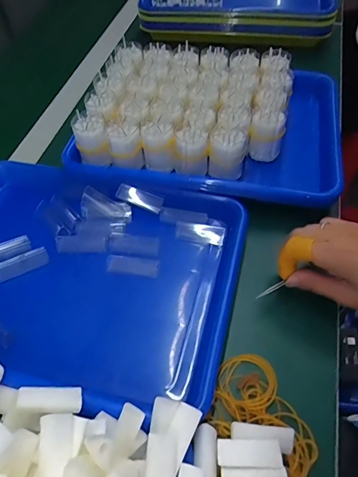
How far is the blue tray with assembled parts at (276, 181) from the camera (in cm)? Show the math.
Opposite edges: (62, 151), (341, 149)
True span ~ 35.9 cm
Apparent span = sqrt((341 - 62)**2 + (151 - 149)**2) = 279 px
Focal length ~ 370 px
Depth = focal length * true span / apparent span = 370 * 35.9 / 279 = 47.6 cm
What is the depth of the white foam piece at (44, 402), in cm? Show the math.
Opposite edges: (16, 400), (82, 400)
True span ~ 4.9 cm
Apparent span = 82 - 16 = 66 px
Depth = focal length * true span / apparent span = 370 * 4.9 / 66 = 27.5 cm
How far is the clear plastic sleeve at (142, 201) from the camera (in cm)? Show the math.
Opposite edges: (117, 189), (162, 207)
True span ~ 5.6 cm
Apparent span = sqrt((162 - 117)**2 + (207 - 189)**2) = 48 px
Depth = focal length * true span / apparent span = 370 * 5.6 / 48 = 43.2 cm
